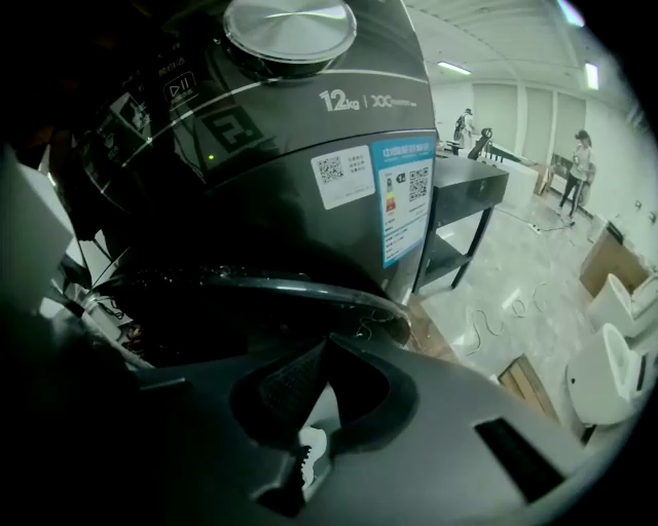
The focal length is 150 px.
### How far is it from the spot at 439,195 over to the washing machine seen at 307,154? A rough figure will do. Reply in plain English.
roughly 0.46m

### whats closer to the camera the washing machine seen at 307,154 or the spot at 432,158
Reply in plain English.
Going with the washing machine seen at 307,154.

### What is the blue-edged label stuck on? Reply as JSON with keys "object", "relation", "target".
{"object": "blue-edged label", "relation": "on", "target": "washing machine"}

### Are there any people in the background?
Yes, there are people in the background.

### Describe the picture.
A fisheye view from a gripper shows a dark appliance with a silver knob and stickers up close, with a bright room containing a dark table, white toilet-like fixtures, cables on the floor and people behind it.

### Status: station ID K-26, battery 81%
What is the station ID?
The station ID is K-26.

